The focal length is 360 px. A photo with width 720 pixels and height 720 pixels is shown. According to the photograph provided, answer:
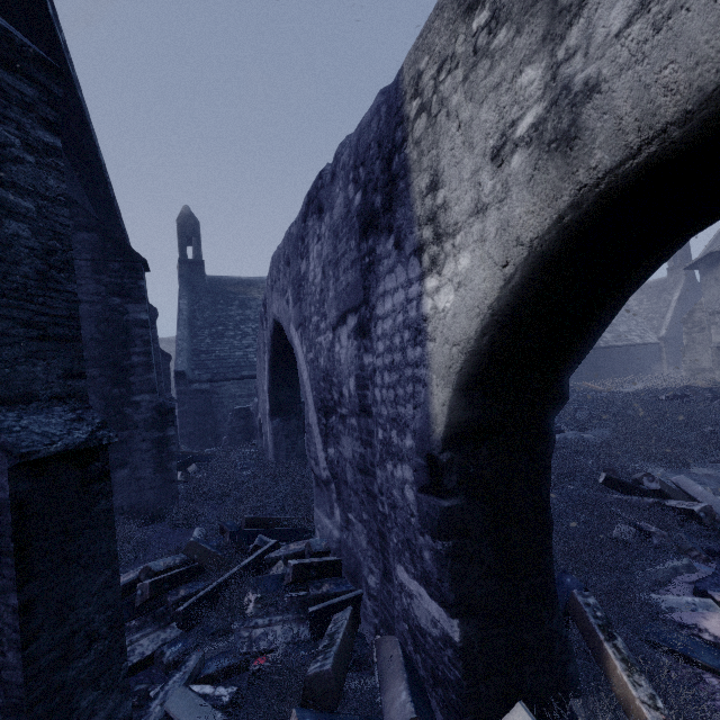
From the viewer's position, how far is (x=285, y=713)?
241 centimetres

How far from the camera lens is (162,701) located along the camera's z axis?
261 cm

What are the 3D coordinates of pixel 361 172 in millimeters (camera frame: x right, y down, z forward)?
(12, -1386, 2664)

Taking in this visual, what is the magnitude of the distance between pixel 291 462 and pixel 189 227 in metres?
17.2

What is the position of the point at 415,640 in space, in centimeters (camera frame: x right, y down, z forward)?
(37, 187, 240)

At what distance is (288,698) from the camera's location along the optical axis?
7.66 ft

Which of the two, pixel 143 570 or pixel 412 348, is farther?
pixel 143 570

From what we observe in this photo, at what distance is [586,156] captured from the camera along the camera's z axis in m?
1.06

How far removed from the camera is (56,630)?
2.15 metres

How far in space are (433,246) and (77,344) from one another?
264cm

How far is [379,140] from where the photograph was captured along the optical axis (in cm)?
237

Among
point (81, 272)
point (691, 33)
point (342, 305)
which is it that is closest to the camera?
point (691, 33)

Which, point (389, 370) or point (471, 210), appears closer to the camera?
point (471, 210)

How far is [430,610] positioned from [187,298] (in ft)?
64.6

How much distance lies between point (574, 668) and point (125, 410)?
733 centimetres

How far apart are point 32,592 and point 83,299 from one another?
5.99 meters

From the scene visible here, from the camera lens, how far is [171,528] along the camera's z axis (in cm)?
636

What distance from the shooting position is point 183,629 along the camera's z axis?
343cm

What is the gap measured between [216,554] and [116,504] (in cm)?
369

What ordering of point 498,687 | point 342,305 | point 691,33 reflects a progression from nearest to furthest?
point 691,33
point 498,687
point 342,305

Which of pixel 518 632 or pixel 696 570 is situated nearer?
pixel 518 632

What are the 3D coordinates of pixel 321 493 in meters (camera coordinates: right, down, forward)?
(-0.51, 1.74, 4.69)

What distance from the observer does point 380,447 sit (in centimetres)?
265
